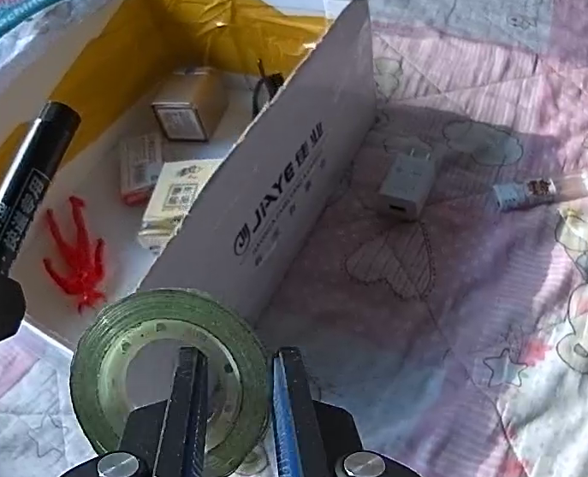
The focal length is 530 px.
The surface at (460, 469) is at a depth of 258 mm.
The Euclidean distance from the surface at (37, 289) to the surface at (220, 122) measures 214 mm.
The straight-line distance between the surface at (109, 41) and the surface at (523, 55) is 387 mm.
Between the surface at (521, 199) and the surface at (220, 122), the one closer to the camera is the surface at (521, 199).
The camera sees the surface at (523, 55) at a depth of 455 mm.
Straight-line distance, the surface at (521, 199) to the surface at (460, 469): 191 mm.
